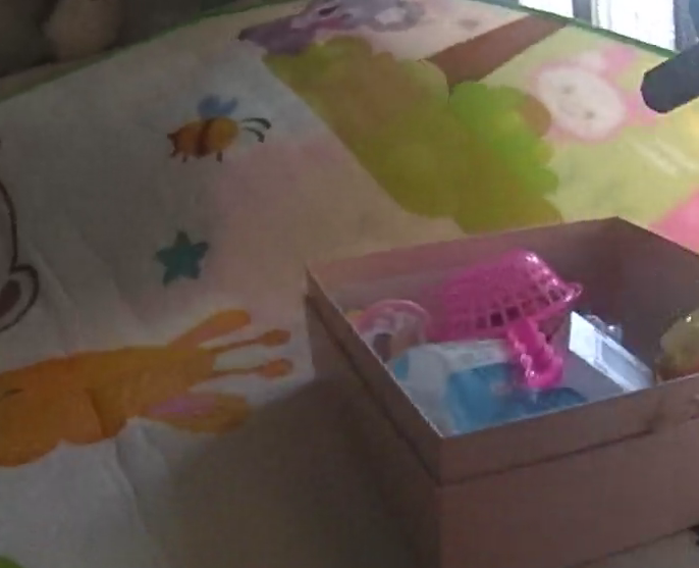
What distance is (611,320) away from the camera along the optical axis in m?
0.46

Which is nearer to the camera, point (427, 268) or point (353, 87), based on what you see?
point (427, 268)

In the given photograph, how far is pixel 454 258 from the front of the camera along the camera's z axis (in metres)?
0.42

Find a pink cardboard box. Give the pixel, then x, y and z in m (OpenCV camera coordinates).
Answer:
(621,462), at (0.095, 0.059, 0.247)

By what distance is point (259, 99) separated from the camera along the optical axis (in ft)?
2.02

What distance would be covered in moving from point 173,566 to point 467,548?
0.395 feet

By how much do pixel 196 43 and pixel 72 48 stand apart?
22.35 inches

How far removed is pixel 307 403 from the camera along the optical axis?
0.40 m

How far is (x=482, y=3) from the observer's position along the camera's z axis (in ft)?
2.18

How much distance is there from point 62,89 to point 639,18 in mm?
2838

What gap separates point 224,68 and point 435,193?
22.7 centimetres

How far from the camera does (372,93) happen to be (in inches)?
23.93

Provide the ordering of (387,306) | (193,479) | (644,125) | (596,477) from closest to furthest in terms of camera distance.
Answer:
(596,477) < (193,479) < (387,306) < (644,125)

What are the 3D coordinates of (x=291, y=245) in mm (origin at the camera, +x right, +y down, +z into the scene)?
(-43, -29, 572)

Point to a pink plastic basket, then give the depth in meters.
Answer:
(503, 299), 0.371 meters

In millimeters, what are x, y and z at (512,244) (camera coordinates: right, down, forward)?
(92, -24, 430)

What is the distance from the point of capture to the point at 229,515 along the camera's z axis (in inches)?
12.32

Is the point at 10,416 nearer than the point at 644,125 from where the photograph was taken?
Yes

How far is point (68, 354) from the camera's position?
54.0 centimetres
